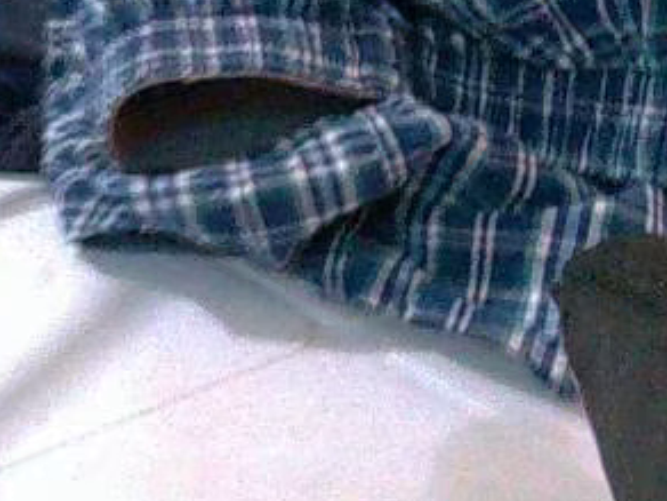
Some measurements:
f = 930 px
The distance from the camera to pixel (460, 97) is 257 millimetres.
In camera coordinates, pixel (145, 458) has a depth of 197 millimetres.
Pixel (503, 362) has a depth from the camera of 236 millimetres.
